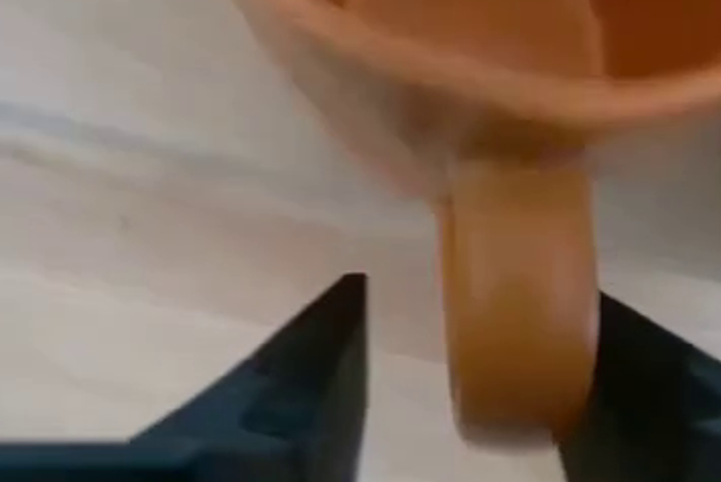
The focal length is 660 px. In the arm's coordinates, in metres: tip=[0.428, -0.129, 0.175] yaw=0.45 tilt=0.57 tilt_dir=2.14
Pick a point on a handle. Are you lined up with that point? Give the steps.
Handle: pixel (518, 257)
Spot straight below the gripper: (450, 300)
Gap right in the image ≈ 0.006 m
Gap up in the image ≈ 0.003 m
Image right, in the arm's axes = (cos(yaw), sin(yaw)) = (cos(0.45), sin(0.45)) = (0.900, 0.435)
Image up, in the arm's axes = (-sin(yaw), cos(yaw)) = (-0.435, 0.900)
Move = gap right × image right + gap up × image up = 0.006 × (0.900, 0.435) + 0.003 × (-0.435, 0.900) = (0.004, 0.005) m
Goal = tip + move = (0.428, -0.129) + (0.004, 0.005) = (0.432, -0.124) m
Distance to move = √(0.004² + 0.005²) = 0.006 m
Lined up (within 0.02 m)? 0.006 < 0.02, so yes
